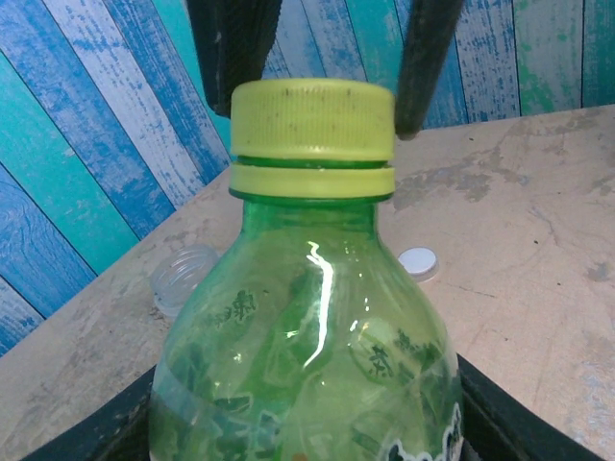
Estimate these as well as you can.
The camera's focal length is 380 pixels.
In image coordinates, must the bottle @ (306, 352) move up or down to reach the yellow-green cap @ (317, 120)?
up
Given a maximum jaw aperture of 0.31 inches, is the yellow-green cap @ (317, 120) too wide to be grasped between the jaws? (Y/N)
Y
